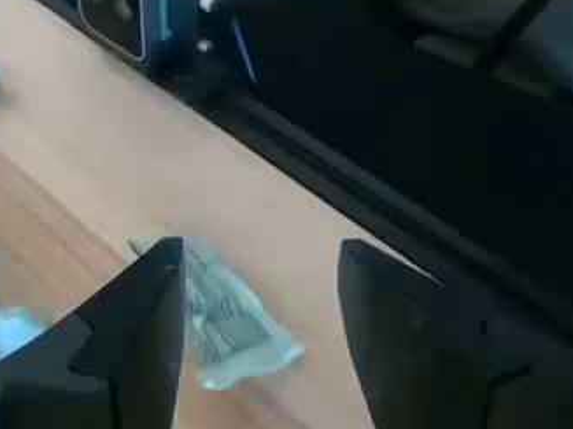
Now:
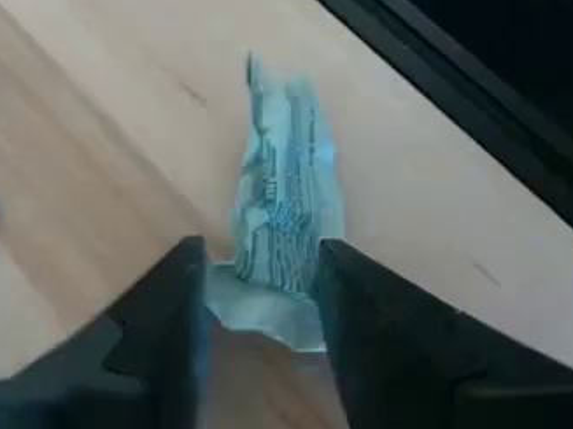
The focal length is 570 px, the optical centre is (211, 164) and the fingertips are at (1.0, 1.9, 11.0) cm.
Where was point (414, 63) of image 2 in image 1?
[345, 200]
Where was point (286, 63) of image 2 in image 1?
[237, 209]
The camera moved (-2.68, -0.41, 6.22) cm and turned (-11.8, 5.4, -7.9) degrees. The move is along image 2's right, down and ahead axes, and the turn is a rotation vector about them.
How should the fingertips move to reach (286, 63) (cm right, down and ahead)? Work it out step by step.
Match in image 1: (237, 209)
Lens distortion: small
Corrected for the turn = (237, 209) rotated by (11.8, -5.4, 7.9) degrees = (185, 91)
Parallax in x = 185 − 286 = -101 px
Pixels from centre = 185 − 211 = -26 px
Depth = (focal length × move right − pixels from centre × move ahead) / parallax = (570 × (-2.68) − (-26) × 6.22) / (-101) = (-1527.6 − (-161.72)) / (-101) = -1365.88 / (-101) = 13.5 cm
Right of the camera = (x − centre x) × depth / focal length = (286 − 211) × 13.5 / 570 = 1.8 cm
Down from the camera = (y − centre y) × depth / focal length = (63 − 164) × 13.5 / 570 = -2.4 cm
From the fingertips = (right, down, depth) − fingertips = (1.8, -2.4, 13.5) − (1.0, 1.9, 11.0) = (0.8, -4.3, 2.5) cm
Between the fingers? no
